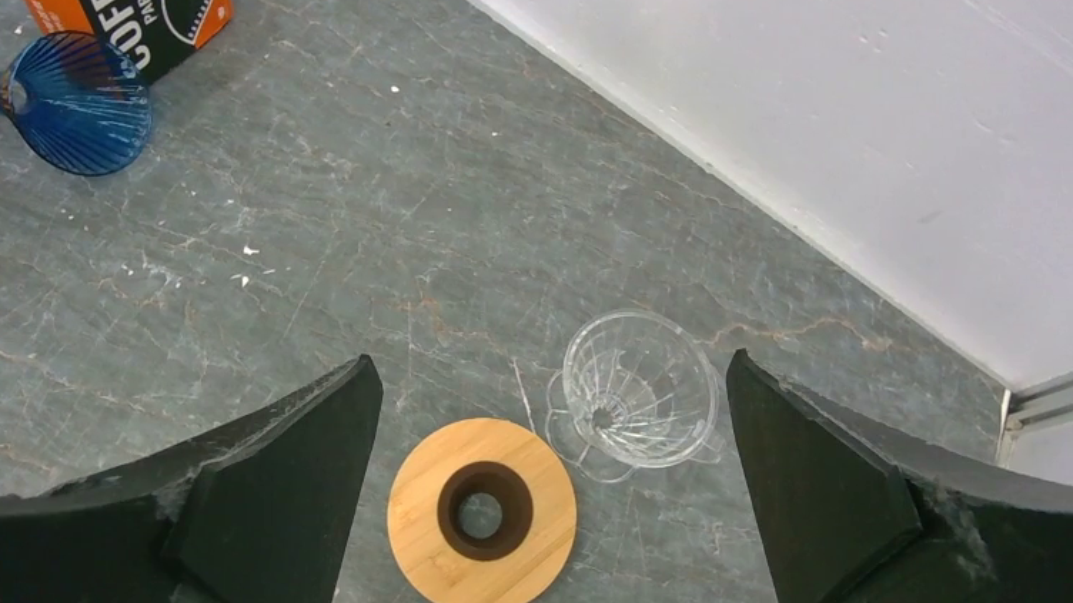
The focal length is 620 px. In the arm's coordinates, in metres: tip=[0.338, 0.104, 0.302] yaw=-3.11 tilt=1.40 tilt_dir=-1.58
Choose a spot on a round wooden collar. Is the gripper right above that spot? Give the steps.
Round wooden collar: pixel (480, 575)
Spot straight below the gripper: (437, 533)
Gap right in the picture ≈ 0.028 m
Gap up in the picture ≈ -0.023 m
Picture right, in the arm's axes = (cos(yaw), sin(yaw)) = (cos(-3.11), sin(-3.11)) = (-1.000, -0.032)
Picture up, in the arm's axes = (-sin(yaw), cos(yaw)) = (0.032, -1.000)
Move = gap right · picture right + gap up · picture up = 0.028 · (-1.000, -0.032) + (-0.023) · (0.032, -1.000) = (-0.029, 0.022) m
Target = tip + move = (0.338, 0.104) + (-0.029, 0.022) = (0.309, 0.126) m
Length of the move = √((-0.029)² + 0.022²) = 0.036 m
Lined up (within 0.02 m)? 0.036 ≥ 0.02, so no
